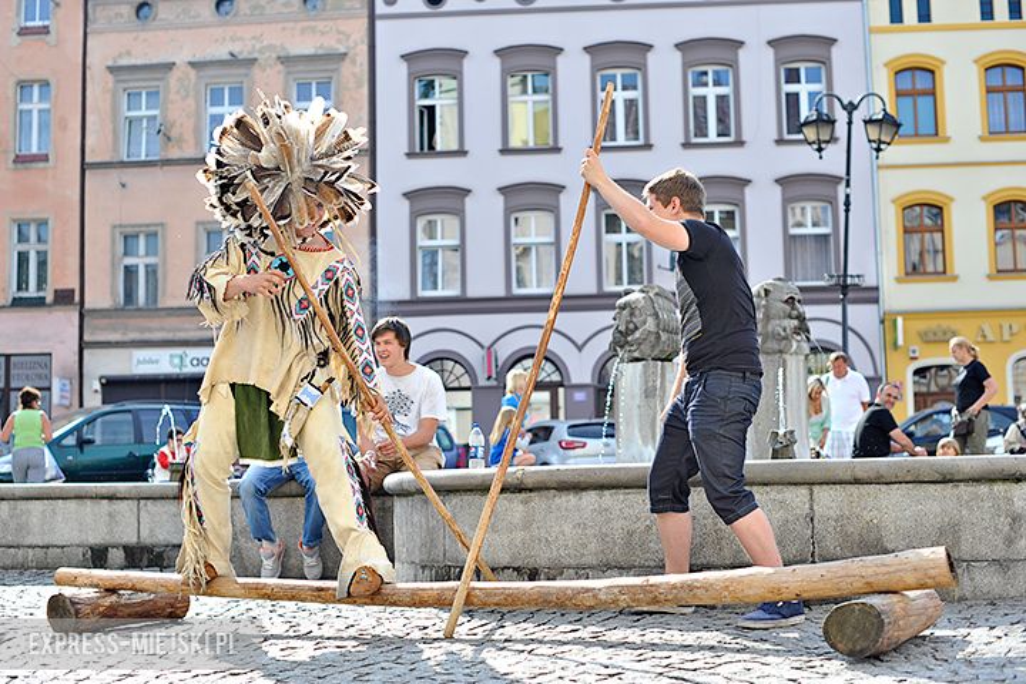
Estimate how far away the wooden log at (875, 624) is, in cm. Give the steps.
Opposite edges: (822, 635), (943, 604)
Physical size ≈ 41.1 cm
Apparent size = √((943 − 822)² + (635 − 604)²) = 125 px
Focal length ≈ 1330 px
Depth = focal length × physical size ÷ apparent size = 1330 × 41.1 ÷ 125 = 437.3 cm
